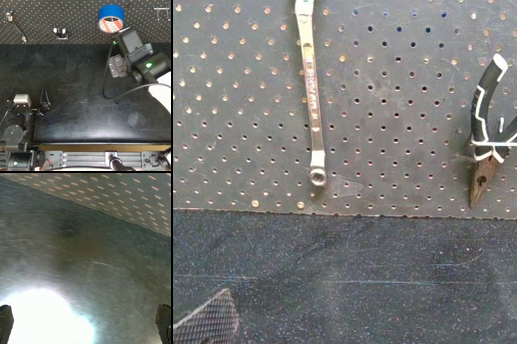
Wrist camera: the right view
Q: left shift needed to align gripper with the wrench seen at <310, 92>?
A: yep
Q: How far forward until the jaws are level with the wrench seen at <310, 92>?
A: Still 9.2 inches.
